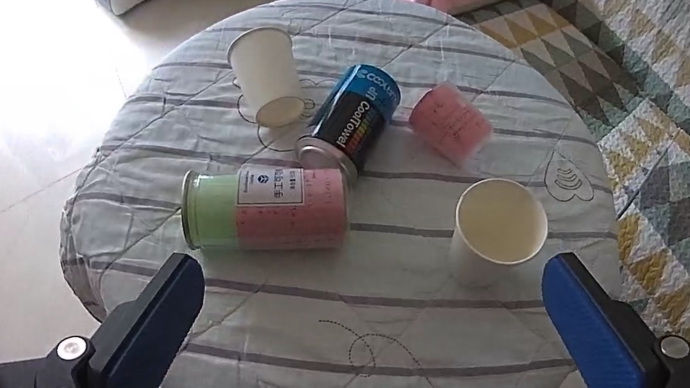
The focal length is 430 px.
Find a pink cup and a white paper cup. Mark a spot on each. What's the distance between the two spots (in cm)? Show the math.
Pink cup: pixel (443, 118), depth ~ 40.9 cm
White paper cup: pixel (261, 58), depth ~ 41.9 cm
Offset in the image plane ~ 19.0 cm
Depth offset = 41.9 - 40.9 = 1.0 cm
Straight-line distance = sqrt(offset in the image plane**2 + depth offset**2) = sqrt(19.0**2 + 1.0**2) = 19.0 cm
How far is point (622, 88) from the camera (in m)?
1.115
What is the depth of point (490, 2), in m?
1.224
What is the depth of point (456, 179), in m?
0.428
